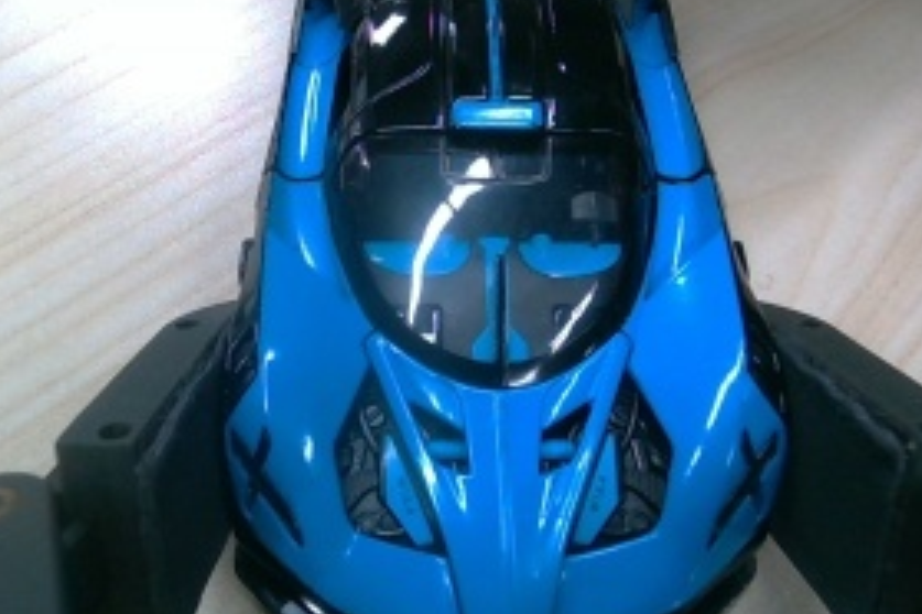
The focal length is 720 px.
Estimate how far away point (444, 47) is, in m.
0.087
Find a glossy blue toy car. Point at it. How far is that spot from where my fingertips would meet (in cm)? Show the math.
Where the fingertips would meet: at (481, 351), depth ≈ 11.4 cm
Glossy blue toy car: at (503, 427), depth ≈ 7.4 cm
Forward = object depth - fingertip depth = 7.4 - 11.4 = -4.0 cm
Right of the fingertips ≈ -0.1 cm
Down from the fingertips ≈ 0.5 cm
Straight-line distance = √(forward² + right² + down²) = √((-4.0)² + (-0.1)² + 0.5²) = 4.0 cm
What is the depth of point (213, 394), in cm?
7.8
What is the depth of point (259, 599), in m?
0.089
